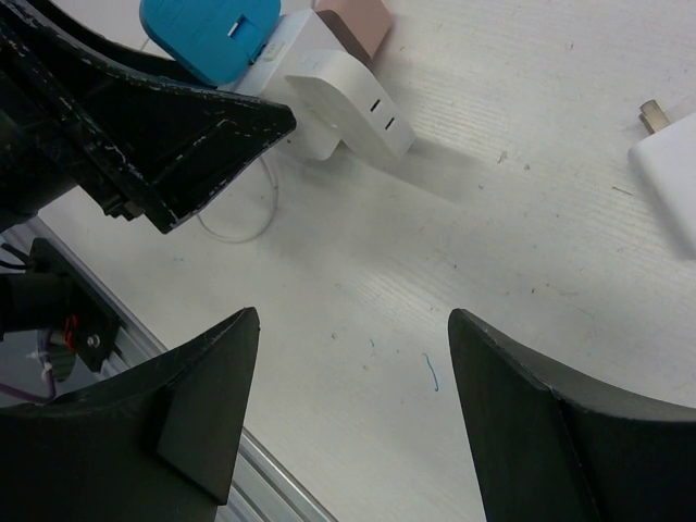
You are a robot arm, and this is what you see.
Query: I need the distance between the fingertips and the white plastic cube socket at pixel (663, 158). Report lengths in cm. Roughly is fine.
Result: 15
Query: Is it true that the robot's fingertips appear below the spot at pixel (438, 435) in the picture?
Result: no
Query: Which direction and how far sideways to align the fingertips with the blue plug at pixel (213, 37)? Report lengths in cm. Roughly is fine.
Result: 7 left
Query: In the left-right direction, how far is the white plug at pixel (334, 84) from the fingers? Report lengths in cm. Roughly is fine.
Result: 1 left
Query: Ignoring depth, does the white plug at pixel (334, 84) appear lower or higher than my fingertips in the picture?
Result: higher
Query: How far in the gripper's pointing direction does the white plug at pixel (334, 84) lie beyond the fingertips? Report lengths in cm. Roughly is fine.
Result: 11
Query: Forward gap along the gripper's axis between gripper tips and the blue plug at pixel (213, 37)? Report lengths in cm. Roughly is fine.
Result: 15
